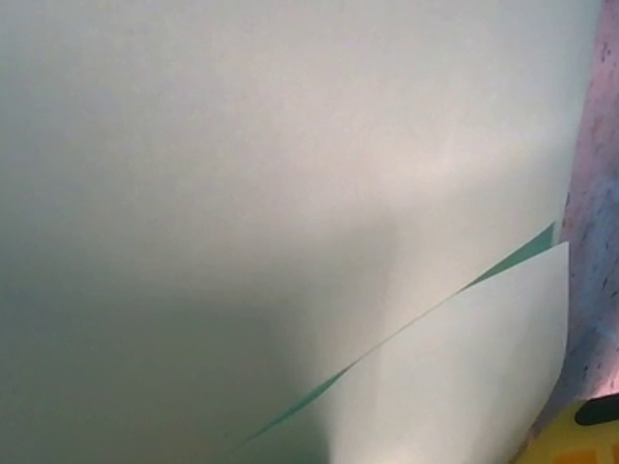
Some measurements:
Quick sanity check: point column 202, row 8 more than 0.028 metres out from the camera?
(A) No
(B) Yes
(B)
From where the camera sits, does point column 498, row 44 lie nearer than point column 21, row 210?
(A) No
(B) Yes
(A)
Taking depth into account, what's the distance between point column 120, row 382 and point column 202, row 8?
(A) 0.035 metres
(B) 0.018 metres
(C) 0.069 metres
(D) 0.136 metres
(A)
Please give distance of point column 498, row 44 from point column 21, row 210.
(A) 0.107 metres
(B) 0.037 metres
(C) 0.063 metres
(C)
What's the z-distance of point column 502, row 398 from the camera?
(A) 0.120 metres
(B) 0.262 metres
(C) 0.055 metres
(A)
Point column 440, row 287 closer than 0.2 metres to the lens?
(A) Yes
(B) No
(A)
Distance between point column 502, row 398 and point column 257, row 178 please
(A) 0.051 metres
(B) 0.080 metres
(C) 0.032 metres
(B)
In this picture, how far from the camera is point column 120, row 382?
(A) 0.108 metres
(B) 0.034 metres
(C) 0.193 metres
(D) 0.060 metres
(D)
